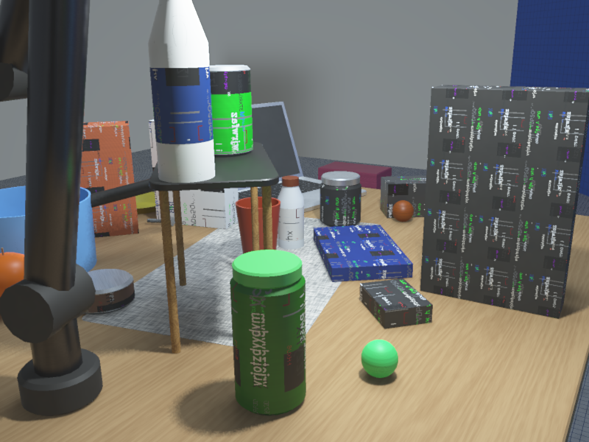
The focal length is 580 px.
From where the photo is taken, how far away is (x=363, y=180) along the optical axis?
2.92 metres

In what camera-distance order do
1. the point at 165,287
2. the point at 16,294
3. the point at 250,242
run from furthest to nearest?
the point at 250,242
the point at 165,287
the point at 16,294

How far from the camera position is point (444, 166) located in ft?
2.52

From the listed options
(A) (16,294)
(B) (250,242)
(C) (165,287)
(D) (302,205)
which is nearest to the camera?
(A) (16,294)

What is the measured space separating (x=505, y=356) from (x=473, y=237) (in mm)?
176

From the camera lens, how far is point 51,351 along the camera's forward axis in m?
0.56

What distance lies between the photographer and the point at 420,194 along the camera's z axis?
1168 mm

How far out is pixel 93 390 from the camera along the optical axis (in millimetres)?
579

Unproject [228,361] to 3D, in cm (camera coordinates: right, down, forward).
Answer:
(-7.5, 15.9, 65.6)

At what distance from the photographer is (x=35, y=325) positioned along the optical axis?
0.54 metres

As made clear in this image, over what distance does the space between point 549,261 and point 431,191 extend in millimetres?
174

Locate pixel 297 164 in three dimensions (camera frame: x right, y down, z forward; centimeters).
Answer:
(0.7, -14.6, 149.8)

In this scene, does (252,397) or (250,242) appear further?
(250,242)

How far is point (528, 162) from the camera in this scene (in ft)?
2.34

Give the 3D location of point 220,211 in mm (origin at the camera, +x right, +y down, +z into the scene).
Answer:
(-143, -18, 1114)

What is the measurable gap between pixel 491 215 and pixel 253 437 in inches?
16.66

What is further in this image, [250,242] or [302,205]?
[302,205]

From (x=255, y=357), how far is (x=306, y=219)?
660 mm

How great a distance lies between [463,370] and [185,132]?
392 millimetres

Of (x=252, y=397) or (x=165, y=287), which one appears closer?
(x=252, y=397)

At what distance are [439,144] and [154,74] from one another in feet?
1.26

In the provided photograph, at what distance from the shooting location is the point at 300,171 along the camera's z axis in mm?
1504

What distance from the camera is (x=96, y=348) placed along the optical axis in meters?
0.69
